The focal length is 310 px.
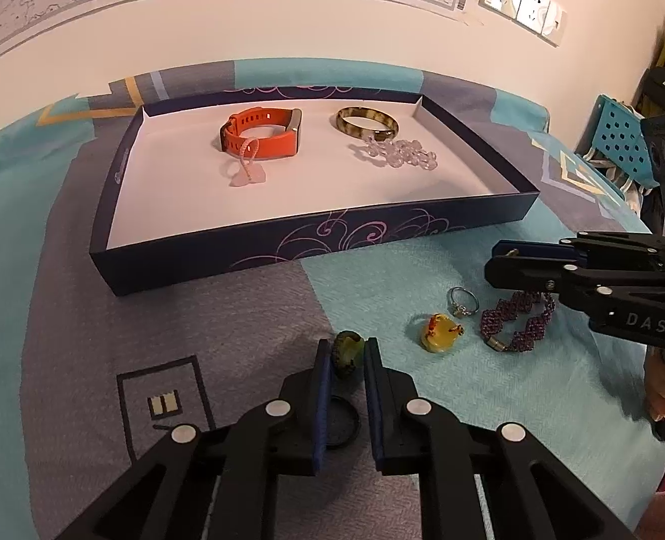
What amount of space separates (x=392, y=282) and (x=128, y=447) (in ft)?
0.490

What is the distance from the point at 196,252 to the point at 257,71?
25.9 cm

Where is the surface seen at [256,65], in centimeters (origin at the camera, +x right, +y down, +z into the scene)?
(-8.5, -22.5, 27.8)

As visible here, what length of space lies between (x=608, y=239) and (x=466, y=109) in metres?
0.370

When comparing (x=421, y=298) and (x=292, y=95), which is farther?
(x=292, y=95)

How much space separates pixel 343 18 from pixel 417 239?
0.984ft

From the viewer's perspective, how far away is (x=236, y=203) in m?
0.179

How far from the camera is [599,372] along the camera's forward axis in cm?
13.5

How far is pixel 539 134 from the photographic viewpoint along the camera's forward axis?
0.422 meters

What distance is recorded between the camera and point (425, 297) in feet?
0.519

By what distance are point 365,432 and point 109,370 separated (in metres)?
0.114

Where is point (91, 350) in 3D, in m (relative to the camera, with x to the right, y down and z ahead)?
(-0.114, 0.037, 0.108)

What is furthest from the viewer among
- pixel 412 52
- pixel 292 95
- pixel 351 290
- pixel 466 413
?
pixel 412 52

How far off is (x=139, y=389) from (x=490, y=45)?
590 millimetres

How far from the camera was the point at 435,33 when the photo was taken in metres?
0.323

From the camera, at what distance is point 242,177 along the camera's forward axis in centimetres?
19.7

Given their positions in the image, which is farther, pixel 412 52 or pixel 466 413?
pixel 412 52

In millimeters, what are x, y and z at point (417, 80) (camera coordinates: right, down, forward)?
(115, -263, 357)

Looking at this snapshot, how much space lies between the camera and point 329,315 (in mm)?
143

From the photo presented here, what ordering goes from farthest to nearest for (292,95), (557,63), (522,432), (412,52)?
(557,63) > (412,52) > (292,95) > (522,432)

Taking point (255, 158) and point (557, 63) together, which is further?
point (557, 63)

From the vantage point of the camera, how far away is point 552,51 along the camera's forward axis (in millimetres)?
380

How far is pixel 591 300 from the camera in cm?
9.7
